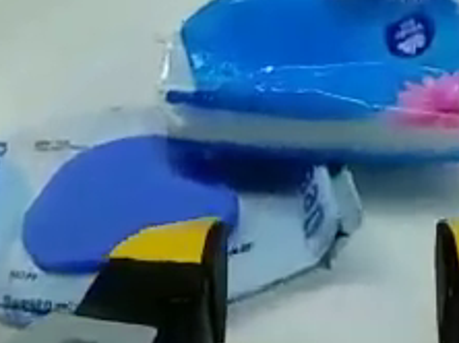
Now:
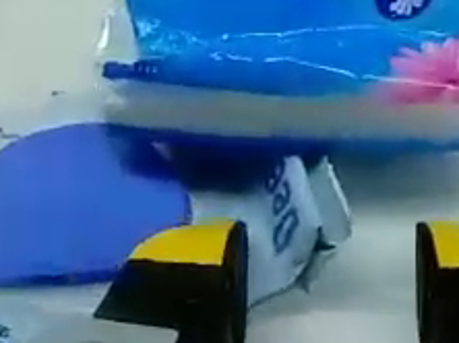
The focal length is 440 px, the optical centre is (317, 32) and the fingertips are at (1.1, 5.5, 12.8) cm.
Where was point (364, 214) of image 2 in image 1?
[376, 211]
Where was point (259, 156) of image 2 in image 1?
[293, 165]
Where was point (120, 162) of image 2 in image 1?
[174, 168]
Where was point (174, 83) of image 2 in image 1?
[227, 108]
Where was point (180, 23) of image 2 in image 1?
[228, 57]
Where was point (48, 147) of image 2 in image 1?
[112, 157]
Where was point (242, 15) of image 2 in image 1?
[279, 50]
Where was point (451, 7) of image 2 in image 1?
[447, 47]
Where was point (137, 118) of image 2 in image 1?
[196, 135]
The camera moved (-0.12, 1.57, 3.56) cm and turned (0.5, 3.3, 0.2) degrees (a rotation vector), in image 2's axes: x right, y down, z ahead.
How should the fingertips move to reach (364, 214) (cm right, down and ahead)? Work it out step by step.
In image 1: (376, 211)
Lens distortion: too large to triangulate
Depth ≈ 14.0 cm
Right of the camera ≈ 1.6 cm
Down from the camera ≈ 6.2 cm
Offset = (right, down, depth) − fingertips = (1.6, 6.2, 14.0) − (1.1, 5.5, 12.8) = (0.5, 0.7, 1.2) cm
Between the fingers? maybe
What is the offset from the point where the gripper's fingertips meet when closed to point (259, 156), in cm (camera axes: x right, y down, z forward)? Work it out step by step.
In image 1: (293, 165)
Lens distortion: too large to triangulate
Depth ≈ 13.5 cm
Right of the camera = (x − centre x) × depth ÷ focal length = (259 − 317) × 13.5 ÷ 440 = -1.8 cm
Down from the camera = (y − centre y) × depth ÷ focal length = (156 − 32) × 13.5 ÷ 440 = 3.8 cm
Offset = (right, down, depth) − fingertips = (-1.8, 3.8, 13.5) − (1.1, 5.5, 12.8) = (-2.9, -1.7, 0.7) cm
Between the fingers? maybe
